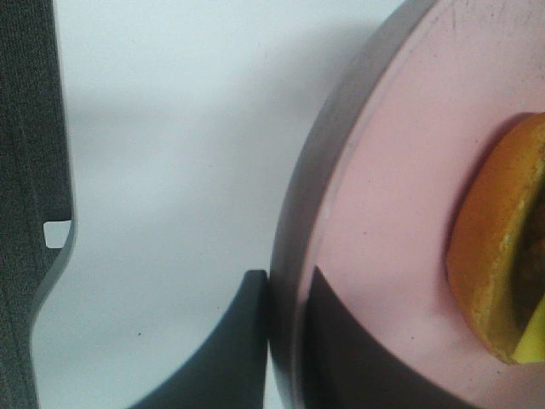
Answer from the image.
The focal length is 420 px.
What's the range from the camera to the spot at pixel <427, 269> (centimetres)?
14.7 cm
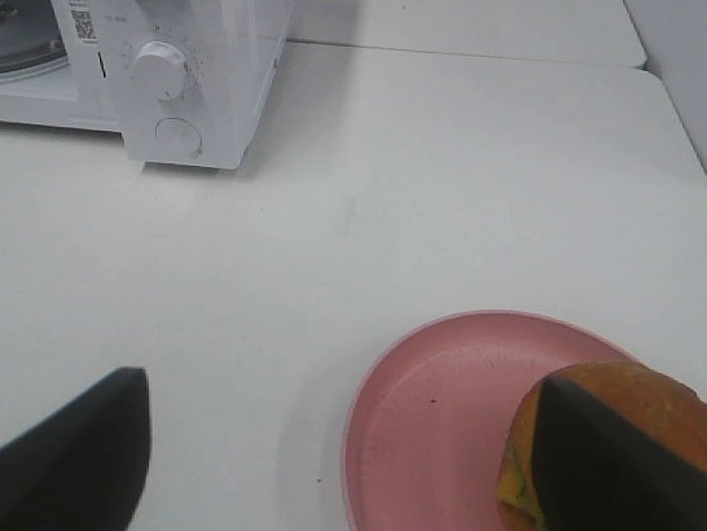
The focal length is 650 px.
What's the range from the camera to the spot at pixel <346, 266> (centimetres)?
48.1 cm
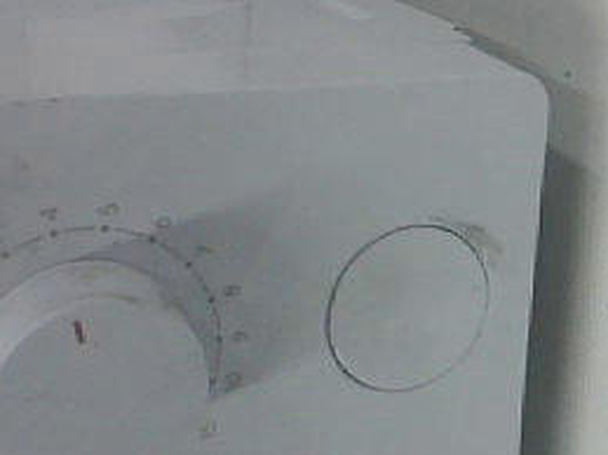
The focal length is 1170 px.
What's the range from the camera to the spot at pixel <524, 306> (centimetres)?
23.8 cm
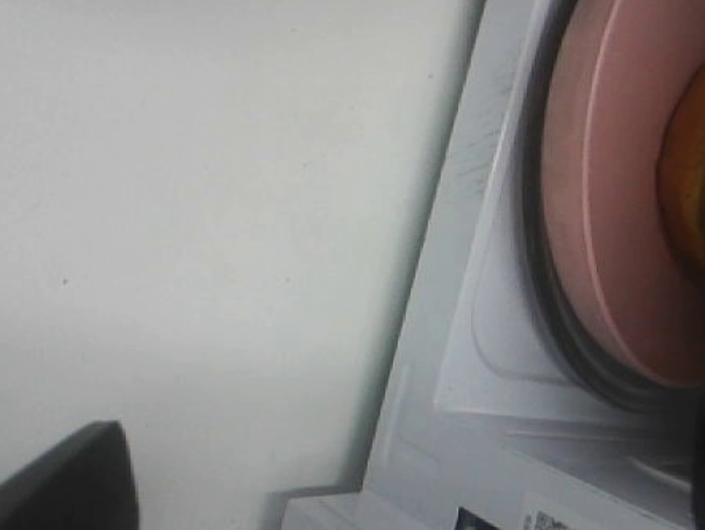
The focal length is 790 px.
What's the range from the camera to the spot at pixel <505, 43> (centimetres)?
30.5 cm
